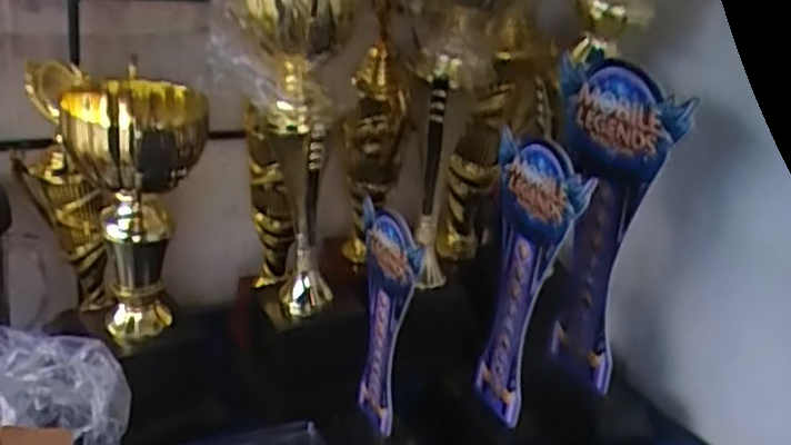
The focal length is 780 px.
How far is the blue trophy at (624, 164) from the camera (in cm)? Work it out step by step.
Endpoints: (645, 72), (554, 355)
Physical size: about 22.6 cm
Size in pixels = sqrt((645 - 554)^2 + (355 - 72)^2) = 297 px
Depth = focal length * physical size / size in pixels = 780 * 22.6 / 297 = 59.4 cm
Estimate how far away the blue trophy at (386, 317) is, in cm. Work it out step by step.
Endpoints: (392, 213), (385, 437)
Physical size: about 16.1 cm
Size in pixels = sqrt((392 - 385)^2 + (437 - 213)^2) = 224 px
Depth = focal length * physical size / size in pixels = 780 * 16.1 / 224 = 56.1 cm
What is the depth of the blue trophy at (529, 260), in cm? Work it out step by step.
Endpoints: (546, 139), (514, 428)
Physical size: about 21.2 cm
Size in pixels = sqrt((546 - 514)^2 + (428 - 139)^2) = 291 px
Depth = focal length * physical size / size in pixels = 780 * 21.2 / 291 = 56.8 cm
